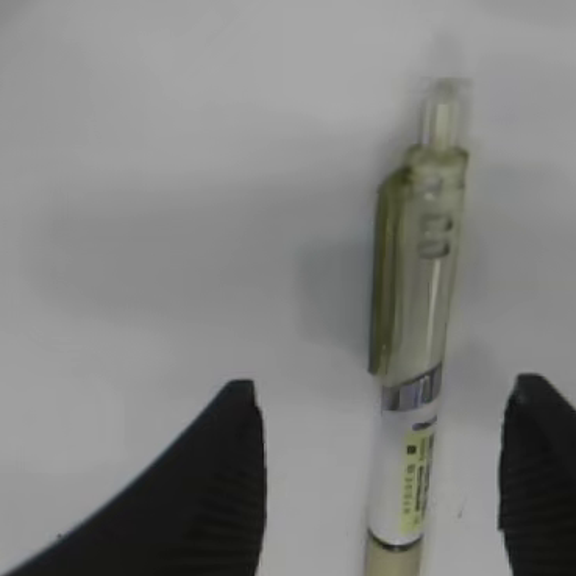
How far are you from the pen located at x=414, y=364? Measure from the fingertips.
Approximately 2.6cm
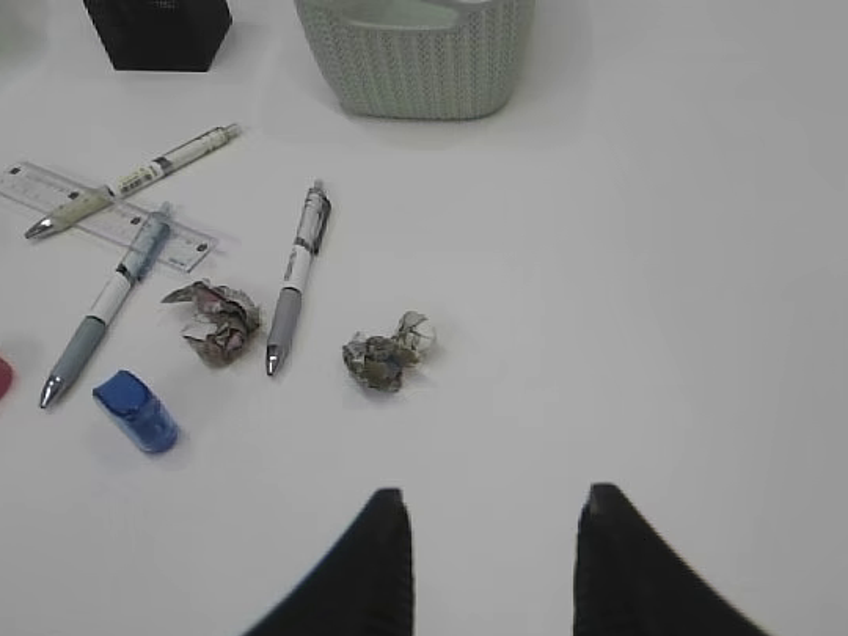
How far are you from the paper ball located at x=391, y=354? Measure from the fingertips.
Approximately 27.6cm
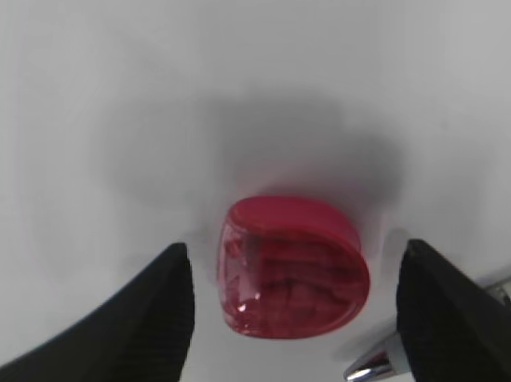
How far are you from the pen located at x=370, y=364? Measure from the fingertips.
Approximately 5.1cm
